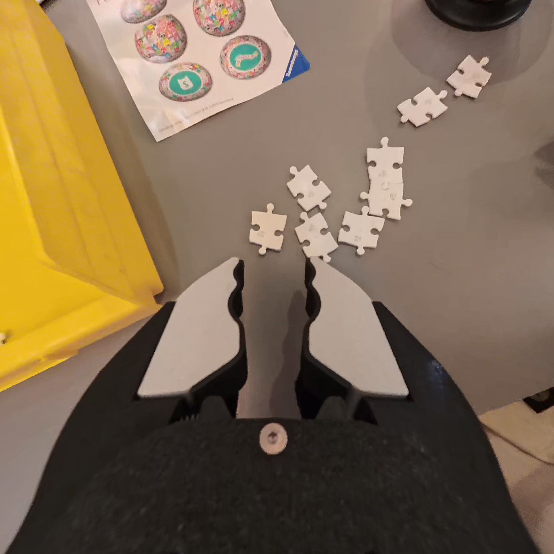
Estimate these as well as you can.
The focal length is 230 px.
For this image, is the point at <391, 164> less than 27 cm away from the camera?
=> yep
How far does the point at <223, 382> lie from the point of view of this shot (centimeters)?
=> The depth is 6.8 cm.
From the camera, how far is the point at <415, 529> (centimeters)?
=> That's 3.8 cm.
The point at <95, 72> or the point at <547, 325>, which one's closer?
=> I'd say the point at <547, 325>.
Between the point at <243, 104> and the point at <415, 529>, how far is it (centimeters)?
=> That's roughly 25.5 cm.
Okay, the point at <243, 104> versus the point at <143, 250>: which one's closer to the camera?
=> The point at <143, 250>, by the look of it.
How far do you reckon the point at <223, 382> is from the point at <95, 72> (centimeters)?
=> They're about 30.0 cm apart.
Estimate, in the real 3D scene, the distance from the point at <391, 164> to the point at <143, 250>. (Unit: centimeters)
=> Around 20.0 cm, point to point.
